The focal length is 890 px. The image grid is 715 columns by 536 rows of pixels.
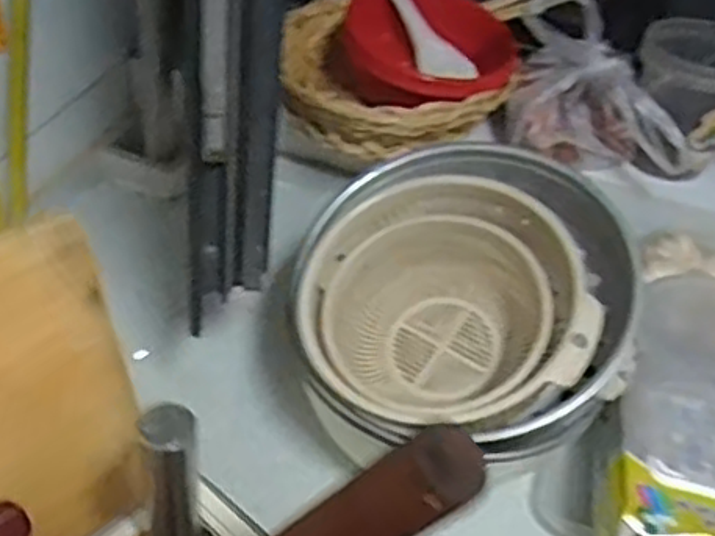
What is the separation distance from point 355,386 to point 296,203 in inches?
17.51

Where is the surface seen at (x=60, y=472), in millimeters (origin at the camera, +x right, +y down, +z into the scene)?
(-151, 104, 447)

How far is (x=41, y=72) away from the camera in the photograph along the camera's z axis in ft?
3.100

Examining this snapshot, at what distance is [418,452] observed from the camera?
0.264 m

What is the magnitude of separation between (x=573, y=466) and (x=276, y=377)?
0.276m

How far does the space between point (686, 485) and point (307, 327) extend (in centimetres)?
29.7

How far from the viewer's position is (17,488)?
43.3cm

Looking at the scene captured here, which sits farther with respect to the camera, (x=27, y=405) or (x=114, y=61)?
(x=114, y=61)

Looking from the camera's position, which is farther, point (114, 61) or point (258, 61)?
point (114, 61)

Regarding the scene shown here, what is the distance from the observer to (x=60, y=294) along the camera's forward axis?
42.6 cm

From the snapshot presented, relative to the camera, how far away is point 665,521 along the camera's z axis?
2.052ft

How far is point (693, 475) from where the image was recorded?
2.209ft

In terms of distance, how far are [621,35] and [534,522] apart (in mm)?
590

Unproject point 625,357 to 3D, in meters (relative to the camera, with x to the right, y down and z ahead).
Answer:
(0.190, 0.063, 0.644)

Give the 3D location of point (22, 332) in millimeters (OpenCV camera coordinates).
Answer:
(-159, 30, 416)

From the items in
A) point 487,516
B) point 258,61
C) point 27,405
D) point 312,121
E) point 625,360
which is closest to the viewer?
point 27,405

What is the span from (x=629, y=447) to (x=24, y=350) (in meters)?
0.459

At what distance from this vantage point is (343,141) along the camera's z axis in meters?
0.878

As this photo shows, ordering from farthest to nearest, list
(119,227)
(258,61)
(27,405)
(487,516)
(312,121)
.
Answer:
(119,227) > (312,121) > (487,516) > (258,61) > (27,405)

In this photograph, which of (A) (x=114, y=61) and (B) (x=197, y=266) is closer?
(B) (x=197, y=266)

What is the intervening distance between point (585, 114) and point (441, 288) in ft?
0.923

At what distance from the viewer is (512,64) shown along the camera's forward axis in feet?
3.102

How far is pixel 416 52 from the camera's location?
3.150 feet
